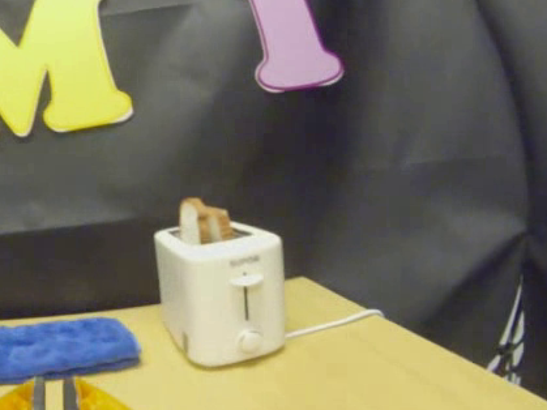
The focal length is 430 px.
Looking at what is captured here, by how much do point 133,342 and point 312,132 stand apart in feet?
1.399

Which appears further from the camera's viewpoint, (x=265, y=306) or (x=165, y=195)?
(x=165, y=195)

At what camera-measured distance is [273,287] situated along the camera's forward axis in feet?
1.506

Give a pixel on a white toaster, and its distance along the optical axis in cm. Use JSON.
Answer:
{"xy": [222, 294], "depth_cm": 43.9}

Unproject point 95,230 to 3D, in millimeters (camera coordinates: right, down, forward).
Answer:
(-268, 43, 614)

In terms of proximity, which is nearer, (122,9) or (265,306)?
(265,306)

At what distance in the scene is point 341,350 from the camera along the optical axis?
484mm

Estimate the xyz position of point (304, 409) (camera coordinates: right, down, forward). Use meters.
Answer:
(0.051, 0.205, 0.367)

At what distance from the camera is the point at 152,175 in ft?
2.060

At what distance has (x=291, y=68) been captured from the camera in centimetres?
62.6

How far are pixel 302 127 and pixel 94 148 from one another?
0.322 metres

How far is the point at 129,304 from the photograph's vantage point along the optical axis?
65.8cm

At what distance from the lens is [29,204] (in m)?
0.589

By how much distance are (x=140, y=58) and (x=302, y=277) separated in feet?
1.574

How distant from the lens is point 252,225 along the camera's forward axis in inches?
27.26

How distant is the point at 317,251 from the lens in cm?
73.0

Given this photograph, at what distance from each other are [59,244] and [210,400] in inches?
14.99

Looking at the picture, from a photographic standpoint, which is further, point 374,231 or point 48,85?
point 374,231

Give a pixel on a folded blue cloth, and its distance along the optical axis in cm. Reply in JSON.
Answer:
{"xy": [9, 350], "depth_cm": 45.3}
